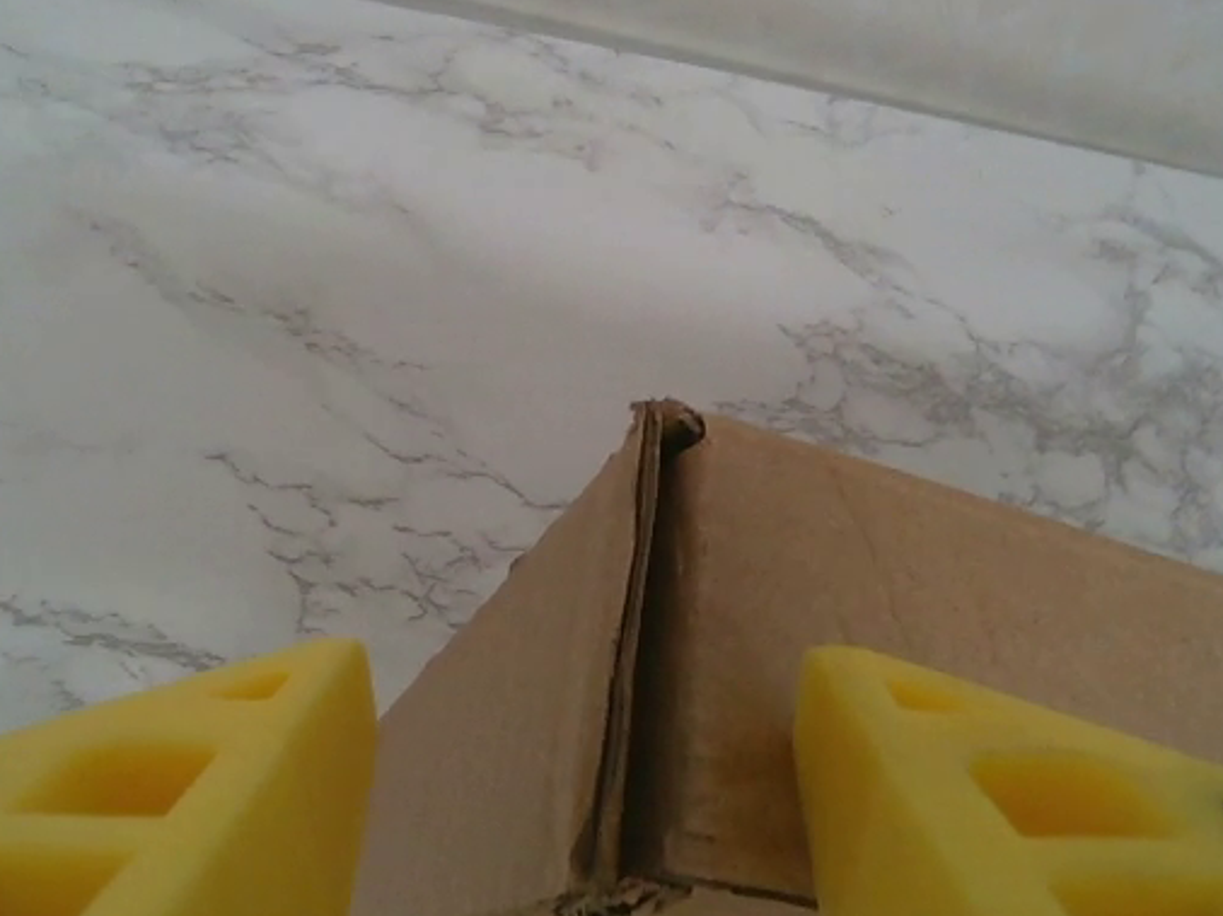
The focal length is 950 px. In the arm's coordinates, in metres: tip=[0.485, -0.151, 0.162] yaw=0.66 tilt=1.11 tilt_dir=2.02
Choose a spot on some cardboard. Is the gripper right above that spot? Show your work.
Cardboard: at (586, 793)
Spot straight below the gripper: (588, 691)
Offset right in the image ~ -0.003 m
Offset up in the image ~ -0.010 m
Image right, in the arm's axes = (cos(yaw), sin(yaw)) = (cos(0.66), sin(0.66)) = (0.790, 0.613)
Image up, in the arm's axes = (-sin(yaw), cos(yaw)) = (-0.613, 0.790)
Move = offset right * image right + offset up * image up = -0.003 * (0.790, 0.613) + (-0.010) * (-0.613, 0.790) = (0.004, -0.010) m
Target = tip + move = (0.485, -0.151) + (0.004, -0.010) = (0.489, -0.161) m
Length of the move = sqrt(0.004**2 + (-0.010)**2) = 0.011 m
Lined up (within 0.02 m)? 0.011 < 0.02, so yes
